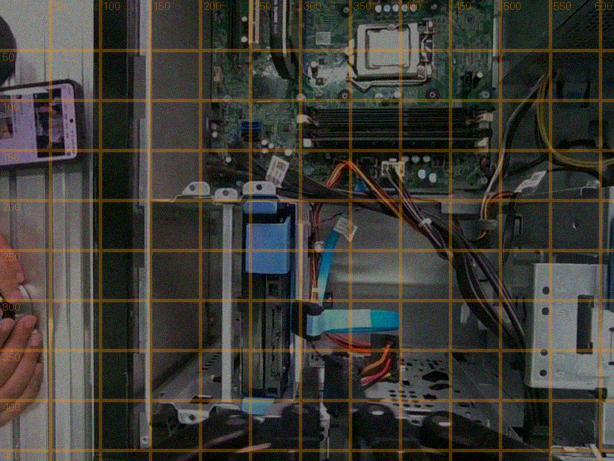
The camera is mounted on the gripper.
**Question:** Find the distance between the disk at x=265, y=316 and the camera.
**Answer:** 20.4 cm

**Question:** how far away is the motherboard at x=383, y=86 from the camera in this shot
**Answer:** 32.6 cm

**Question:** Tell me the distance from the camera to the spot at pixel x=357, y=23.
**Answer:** 32.8 cm

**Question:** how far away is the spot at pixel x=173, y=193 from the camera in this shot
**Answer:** 26.2 cm

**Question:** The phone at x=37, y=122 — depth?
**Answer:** 36.3 cm

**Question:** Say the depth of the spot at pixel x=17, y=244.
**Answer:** 38.3 cm

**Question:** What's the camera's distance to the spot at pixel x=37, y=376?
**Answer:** 37.9 cm

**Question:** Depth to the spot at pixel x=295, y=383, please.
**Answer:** 21.0 cm

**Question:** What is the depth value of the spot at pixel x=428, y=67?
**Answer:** 31.9 cm

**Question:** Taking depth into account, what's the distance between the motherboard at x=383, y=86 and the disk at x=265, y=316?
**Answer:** 22.8 cm

